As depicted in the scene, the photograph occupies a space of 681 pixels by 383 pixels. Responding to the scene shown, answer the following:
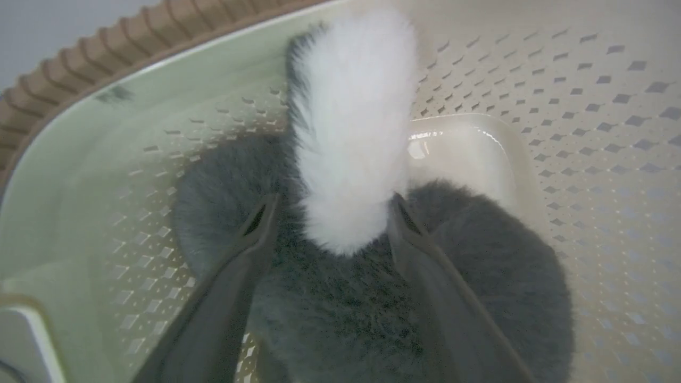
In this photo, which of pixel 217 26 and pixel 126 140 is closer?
pixel 217 26

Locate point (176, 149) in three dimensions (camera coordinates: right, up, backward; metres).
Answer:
(-0.082, 0.018, -0.132)

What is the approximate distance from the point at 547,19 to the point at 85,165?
0.206 m

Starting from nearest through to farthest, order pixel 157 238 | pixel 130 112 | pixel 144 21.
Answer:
1. pixel 144 21
2. pixel 130 112
3. pixel 157 238

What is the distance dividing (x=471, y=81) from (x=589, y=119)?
7.0cm

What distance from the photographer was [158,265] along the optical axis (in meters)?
0.147

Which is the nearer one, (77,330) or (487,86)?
(77,330)

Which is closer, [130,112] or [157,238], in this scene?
[130,112]

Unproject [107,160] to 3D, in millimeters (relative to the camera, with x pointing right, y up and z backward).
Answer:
(-104, 11, -115)

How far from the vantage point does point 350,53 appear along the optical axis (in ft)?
0.294

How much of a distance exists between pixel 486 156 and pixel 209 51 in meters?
0.214

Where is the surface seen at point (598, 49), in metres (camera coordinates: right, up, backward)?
(0.120, 0.062, -0.112)

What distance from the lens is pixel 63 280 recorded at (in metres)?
0.105

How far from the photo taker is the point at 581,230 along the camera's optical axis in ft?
0.551

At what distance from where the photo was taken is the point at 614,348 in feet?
0.477

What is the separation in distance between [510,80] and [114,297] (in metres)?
0.248

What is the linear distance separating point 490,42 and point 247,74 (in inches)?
4.36

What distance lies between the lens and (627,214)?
0.452 feet

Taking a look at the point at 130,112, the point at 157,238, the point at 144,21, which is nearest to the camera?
the point at 144,21

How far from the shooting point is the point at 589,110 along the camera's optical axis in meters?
0.141

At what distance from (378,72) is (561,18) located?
0.085 metres

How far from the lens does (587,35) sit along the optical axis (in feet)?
0.355

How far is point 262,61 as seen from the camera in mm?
101
